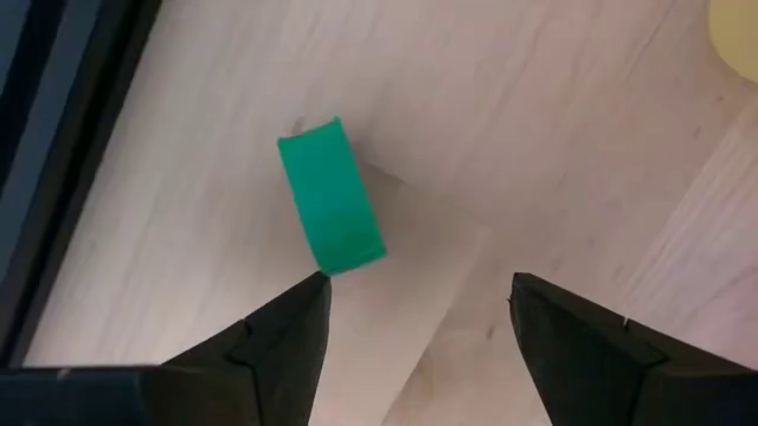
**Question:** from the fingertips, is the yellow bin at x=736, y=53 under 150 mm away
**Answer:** yep

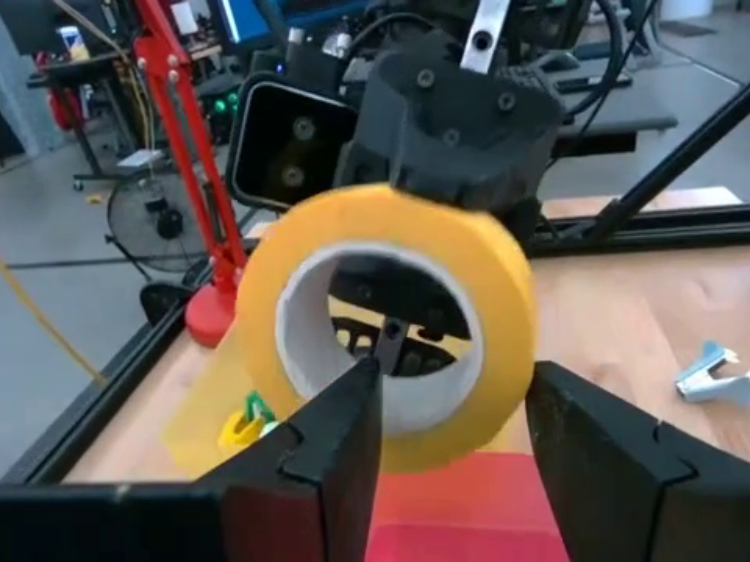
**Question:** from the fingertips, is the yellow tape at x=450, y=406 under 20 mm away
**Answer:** yep

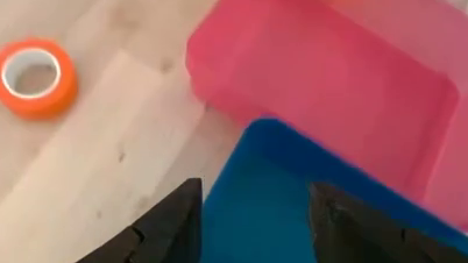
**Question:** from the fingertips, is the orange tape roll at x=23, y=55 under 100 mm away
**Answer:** nope

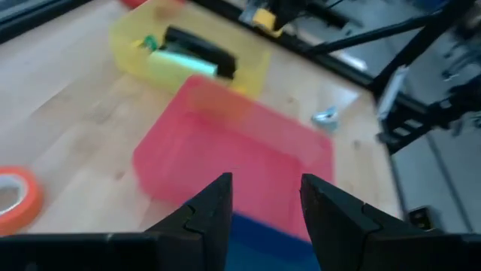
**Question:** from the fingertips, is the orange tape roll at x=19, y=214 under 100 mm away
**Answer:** nope

